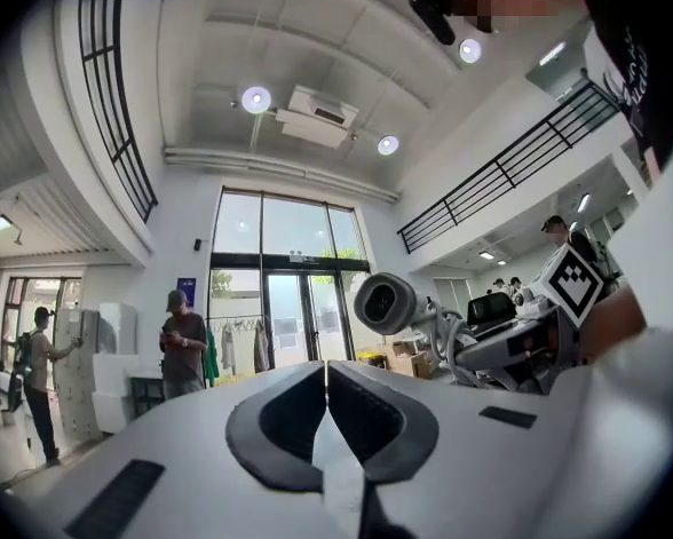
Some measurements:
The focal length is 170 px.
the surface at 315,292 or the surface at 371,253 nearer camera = surface at 315,292
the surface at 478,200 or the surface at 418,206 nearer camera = surface at 478,200
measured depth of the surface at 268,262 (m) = 3.10
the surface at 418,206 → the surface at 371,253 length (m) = 2.03
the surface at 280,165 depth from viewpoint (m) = 3.43
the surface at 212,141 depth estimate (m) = 3.14
